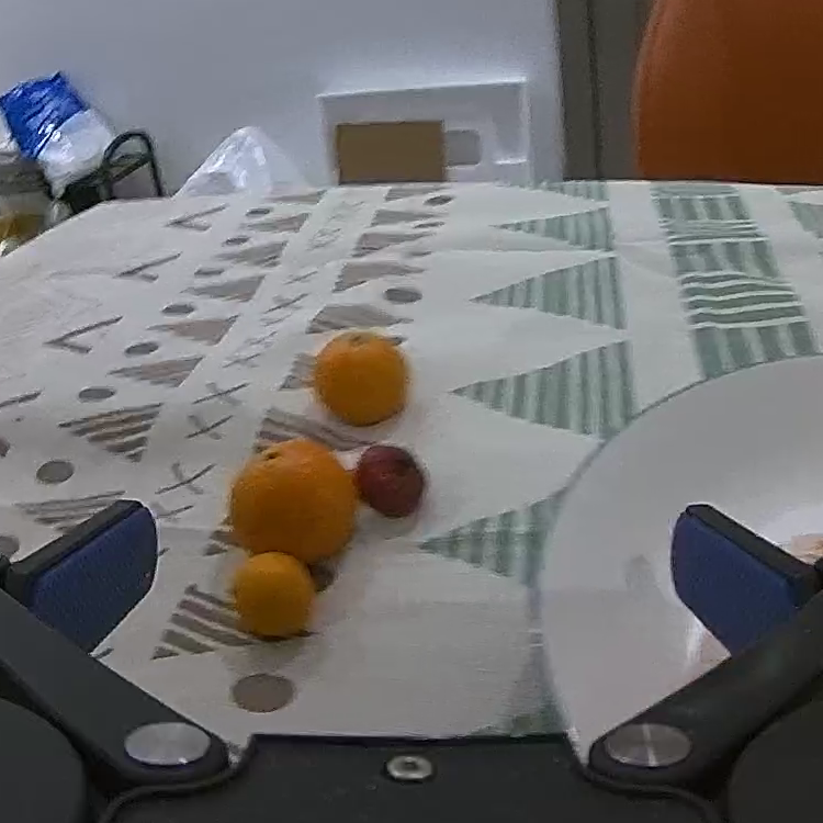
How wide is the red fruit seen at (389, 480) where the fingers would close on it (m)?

Approximately 0.025 metres.

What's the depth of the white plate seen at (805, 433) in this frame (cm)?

It's 24.4 centimetres away.

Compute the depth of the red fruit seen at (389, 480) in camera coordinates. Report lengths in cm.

Roughly 26.7 centimetres.

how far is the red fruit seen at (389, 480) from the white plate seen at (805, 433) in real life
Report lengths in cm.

Close to 13.9 centimetres.

